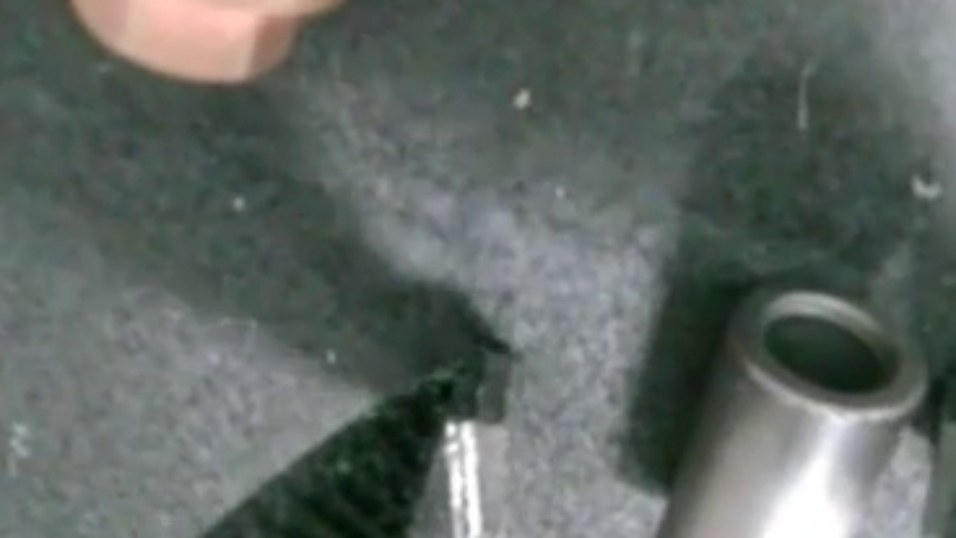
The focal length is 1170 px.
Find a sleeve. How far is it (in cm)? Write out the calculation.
Position in the image: (785, 476)
Edges: (691, 432), (861, 517)
Size in pixels = √((861 − 691)² + (517 − 432)²) = 190 px
True size ≈ 2.0 cm
Depth = focal length × true size ÷ size in pixels = 1170 × 2.0 ÷ 190 = 12.3 cm
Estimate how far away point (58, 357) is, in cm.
14.1
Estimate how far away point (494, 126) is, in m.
0.119
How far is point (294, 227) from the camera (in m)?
0.128
